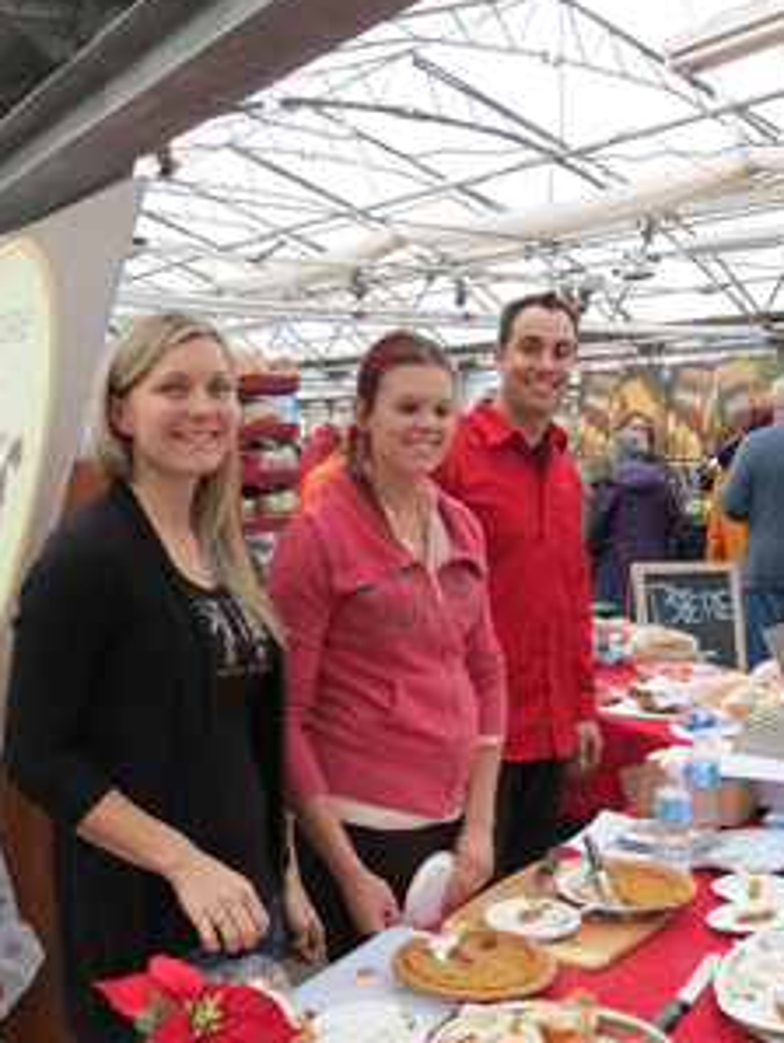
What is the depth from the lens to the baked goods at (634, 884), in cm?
200.2
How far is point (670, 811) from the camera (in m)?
2.264
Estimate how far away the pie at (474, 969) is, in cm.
167.7
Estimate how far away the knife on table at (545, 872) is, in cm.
206.9
